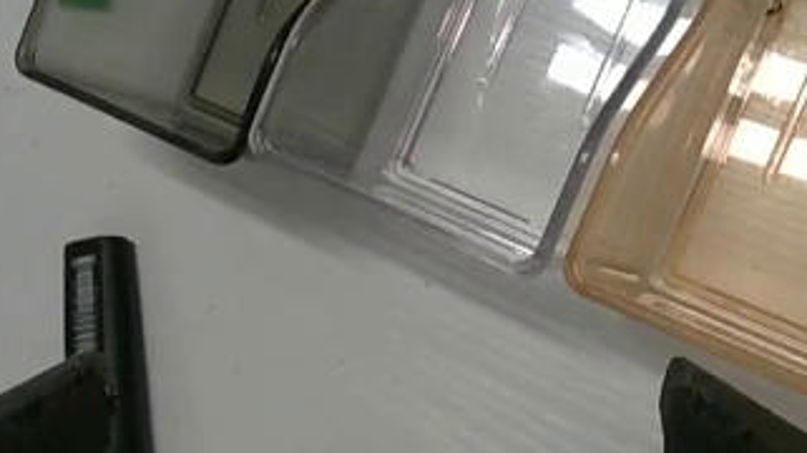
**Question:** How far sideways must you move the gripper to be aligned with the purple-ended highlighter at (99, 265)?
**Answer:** 10.0 cm to the left

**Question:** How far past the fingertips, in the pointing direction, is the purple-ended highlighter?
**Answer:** About 11.9 cm

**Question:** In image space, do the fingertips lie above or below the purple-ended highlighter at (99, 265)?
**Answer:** Below

